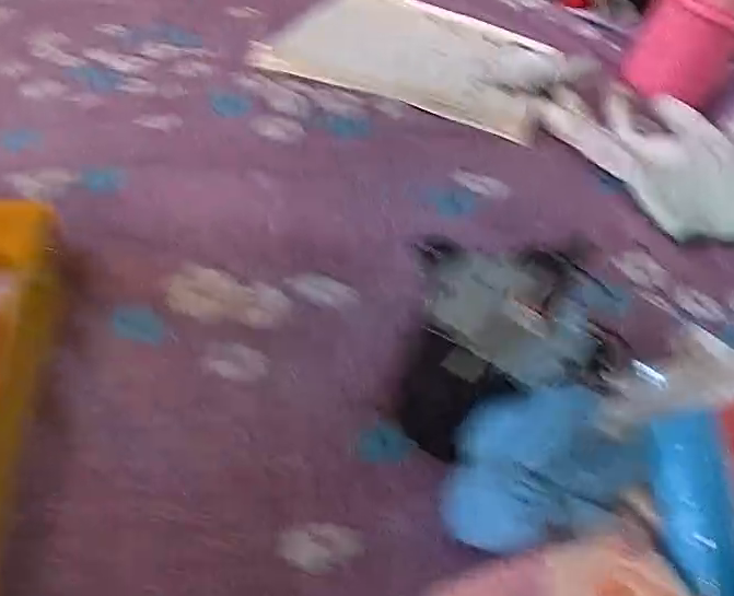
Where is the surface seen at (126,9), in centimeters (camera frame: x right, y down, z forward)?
(-21.1, -24.3, 49.9)

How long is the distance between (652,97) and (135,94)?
1.287ft

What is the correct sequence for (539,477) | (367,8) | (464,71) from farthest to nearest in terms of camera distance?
(367,8)
(464,71)
(539,477)

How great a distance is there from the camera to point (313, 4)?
53.0cm

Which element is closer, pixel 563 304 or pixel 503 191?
pixel 563 304

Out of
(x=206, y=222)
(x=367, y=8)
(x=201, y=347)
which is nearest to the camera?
(x=201, y=347)

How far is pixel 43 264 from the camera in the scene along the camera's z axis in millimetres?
232

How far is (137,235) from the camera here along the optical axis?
29.4 centimetres

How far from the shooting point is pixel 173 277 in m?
0.28

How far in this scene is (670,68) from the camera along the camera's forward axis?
0.49 meters

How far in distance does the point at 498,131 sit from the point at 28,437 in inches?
12.66

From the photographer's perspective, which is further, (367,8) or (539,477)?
(367,8)

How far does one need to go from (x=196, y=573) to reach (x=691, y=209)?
0.33m

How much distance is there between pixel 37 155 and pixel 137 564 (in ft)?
0.80

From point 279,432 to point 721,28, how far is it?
1.514 feet

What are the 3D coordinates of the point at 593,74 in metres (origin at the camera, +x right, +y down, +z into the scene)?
(0.167, -0.186, 0.501)

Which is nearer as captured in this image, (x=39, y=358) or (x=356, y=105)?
(x=39, y=358)

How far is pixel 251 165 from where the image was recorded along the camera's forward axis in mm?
346

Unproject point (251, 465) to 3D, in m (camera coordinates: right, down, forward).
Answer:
(-0.040, 0.053, 0.219)

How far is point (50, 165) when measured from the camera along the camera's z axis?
328mm

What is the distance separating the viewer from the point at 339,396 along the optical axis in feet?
0.81

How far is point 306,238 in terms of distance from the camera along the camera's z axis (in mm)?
308

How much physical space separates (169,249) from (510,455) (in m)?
0.18
